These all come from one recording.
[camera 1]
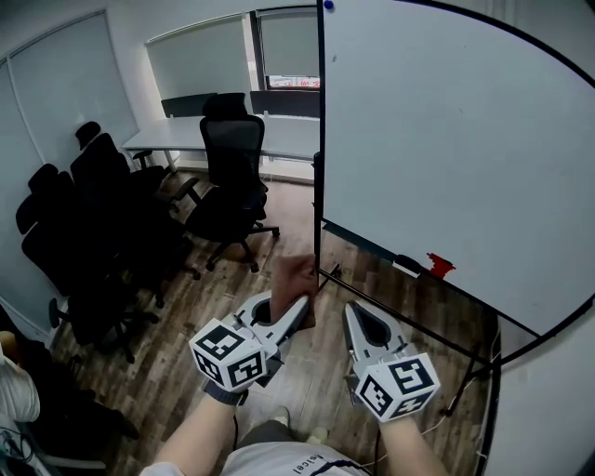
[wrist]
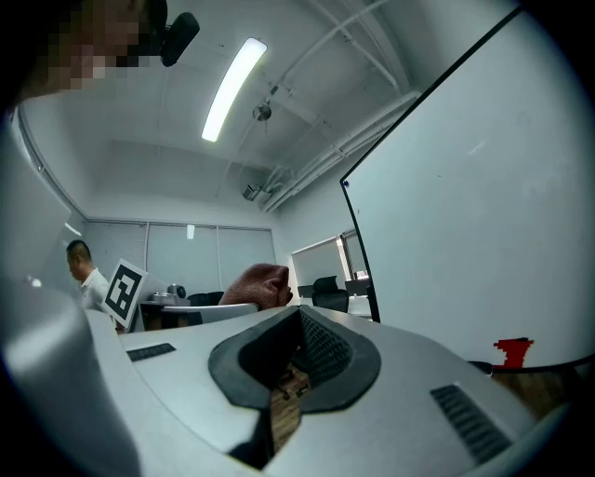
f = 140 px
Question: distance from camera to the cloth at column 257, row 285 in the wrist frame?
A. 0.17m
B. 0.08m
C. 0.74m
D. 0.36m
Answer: A. 0.17m

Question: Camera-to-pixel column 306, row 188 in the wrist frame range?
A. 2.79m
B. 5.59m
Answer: A. 2.79m

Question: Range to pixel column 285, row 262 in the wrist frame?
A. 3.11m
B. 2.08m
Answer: A. 3.11m

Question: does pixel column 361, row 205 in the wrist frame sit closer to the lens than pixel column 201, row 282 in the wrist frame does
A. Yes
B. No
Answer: A. Yes

